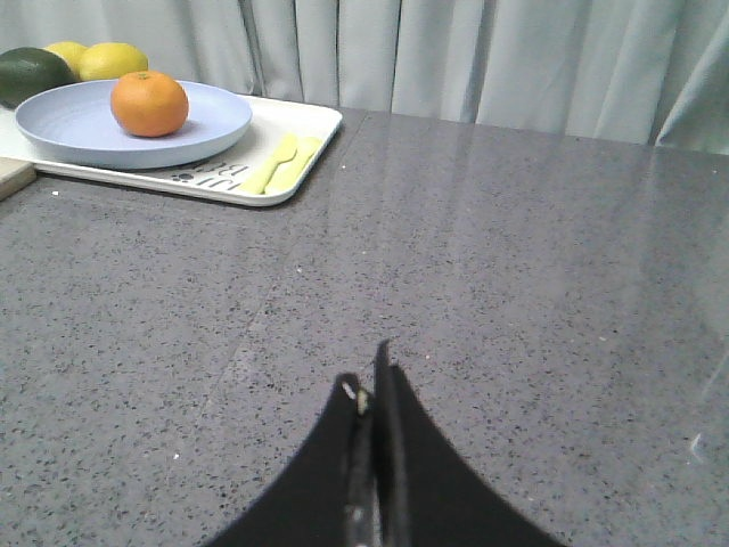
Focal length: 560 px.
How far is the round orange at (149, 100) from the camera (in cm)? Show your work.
Actual size ≈ 6.4 cm
Edge pixels: (149, 71), (149, 136)
Apparent size = 136 − 71 = 65 px
Depth = focal length × actual size / apparent size = 560 × 6.4 / 65 = 55.1 cm
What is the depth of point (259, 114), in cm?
68.6
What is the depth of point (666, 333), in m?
0.38
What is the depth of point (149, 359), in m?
0.32
